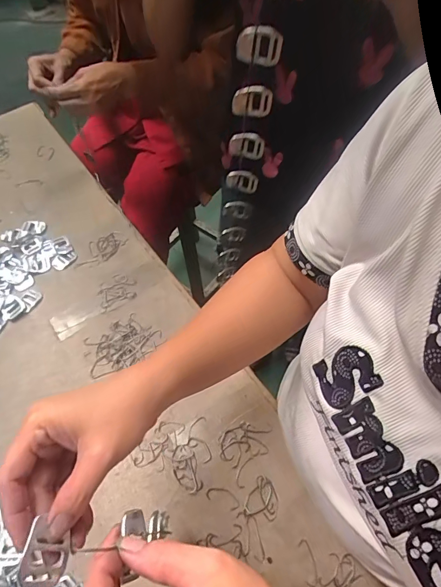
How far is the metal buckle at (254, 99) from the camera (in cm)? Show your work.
Edge pixels: (231, 101), (272, 101)
True size ≈ 4.0 cm
Size in pixels = 272 - 231 = 41 px
Focal length ≈ 390 px
Distance = focal length * true size / size in pixels = 390 * 4.0 / 41 = 38.0 cm
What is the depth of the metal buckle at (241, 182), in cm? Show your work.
Edge pixels: (225, 182), (258, 182)
True size ≈ 4.2 cm
Size in pixels = 258 - 225 = 33 px
Distance = focal length * true size / size in pixels = 390 * 4.2 / 33 = 49.6 cm
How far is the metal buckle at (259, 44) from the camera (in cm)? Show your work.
Edge pixels: (235, 46), (282, 46)
True size ≈ 4.0 cm
Size in pixels = 282 - 235 = 47 px
Distance = focal length * true size / size in pixels = 390 * 4.0 / 47 = 33.2 cm
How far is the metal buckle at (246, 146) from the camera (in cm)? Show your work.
Edge pixels: (228, 146), (265, 146)
True size ≈ 4.1 cm
Size in pixels = 265 - 228 = 37 px
Distance = focal length * true size / size in pixels = 390 * 4.1 / 37 = 43.2 cm
